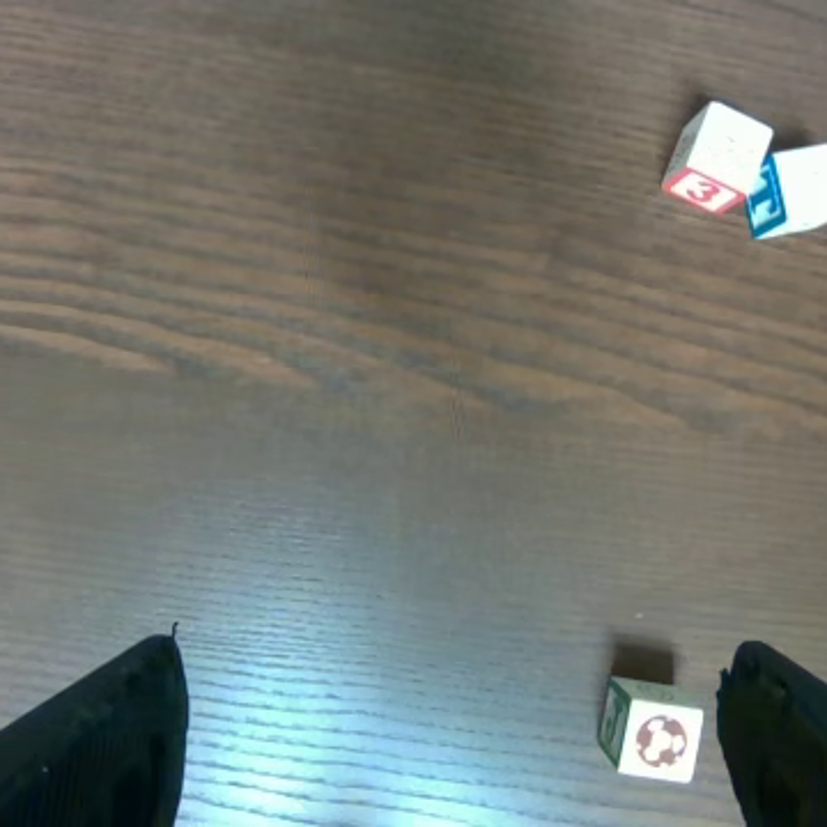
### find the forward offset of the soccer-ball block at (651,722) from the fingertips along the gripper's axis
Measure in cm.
13.6

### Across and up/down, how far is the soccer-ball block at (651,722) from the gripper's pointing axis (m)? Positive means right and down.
(0.076, 0.162)

